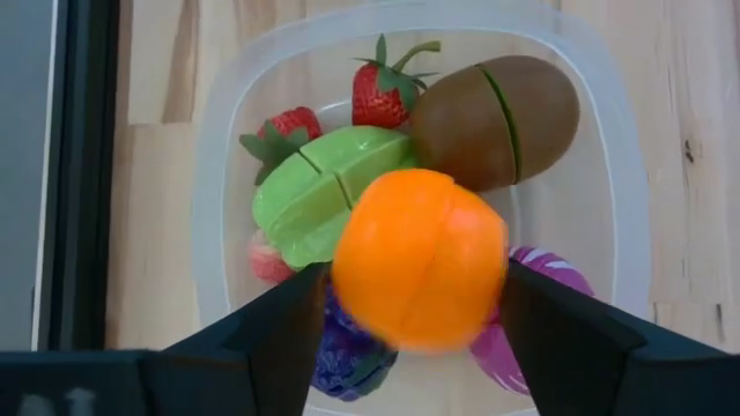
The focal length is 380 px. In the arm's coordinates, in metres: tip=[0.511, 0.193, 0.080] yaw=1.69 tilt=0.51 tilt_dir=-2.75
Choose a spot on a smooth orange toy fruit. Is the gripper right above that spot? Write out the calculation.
Smooth orange toy fruit: at (420, 254)
Where the gripper would land: (408, 277)
Error right in the picture ≈ 0.004 m
Error up in the picture ≈ 0.007 m
Picture right, in the arm's axes = (cos(yaw), sin(yaw)) = (cos(1.69), sin(1.69)) = (-0.119, 0.993)
Picture up, in the arm's axes = (-sin(yaw), cos(yaw)) = (-0.993, -0.119)
Move = error right · picture right + error up · picture up = 0.004 · (-0.119, 0.993) + 0.007 · (-0.993, -0.119) = (-0.007, 0.003) m
Goal = tip + move = (0.511, 0.193) + (-0.007, 0.003) = (0.504, 0.196) m
Length of the move = √((-0.007)² + 0.003²) = 0.008 m
Lined up (within 0.02 m)? 0.008 < 0.02, so yes
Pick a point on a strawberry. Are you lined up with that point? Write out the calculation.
Strawberry: at (291, 128)
Where the gripper would land: (408, 277)
Error right in the picture ≈ -0.054 m
Error up in the picture ≈ 0.064 m
Picture right, in the arm's axes = (cos(yaw), sin(yaw)) = (cos(1.69), sin(1.69)) = (-0.119, 0.993)
Picture up, in the arm's axes = (-sin(yaw), cos(yaw)) = (-0.993, -0.119)
Move = error right · picture right + error up · picture up = -0.054 · (-0.119, 0.993) + 0.064 · (-0.993, -0.119) = (-0.057, -0.061) m
Goal = tip + move = (0.511, 0.193) + (-0.057, -0.061) = (0.454, 0.132) m
Length of the move = √((-0.057)² + (-0.061)²) = 0.083 m
Lined up (within 0.02 m)? 0.083 ≥ 0.02, so no
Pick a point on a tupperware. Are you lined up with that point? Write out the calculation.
Tupperware: at (574, 212)
Where the gripper would land: (408, 277)
Error right in the picture ≈ 0.074 m
Error up in the picture ≈ 0.028 m
Picture right, in the arm's axes = (cos(yaw), sin(yaw)) = (cos(1.69), sin(1.69)) = (-0.119, 0.993)
Picture up, in the arm's axes = (-sin(yaw), cos(yaw)) = (-0.993, -0.119)
Move = error right · picture right + error up · picture up = 0.074 · (-0.119, 0.993) + 0.028 · (-0.993, -0.119) = (-0.037, 0.070) m
Goal = tip + move = (0.511, 0.193) + (-0.037, 0.070) = (0.474, 0.263) m
Length of the move = √((-0.037)² + 0.070²) = 0.079 m
Lined up (within 0.02 m)? 0.079 ≥ 0.02, so no
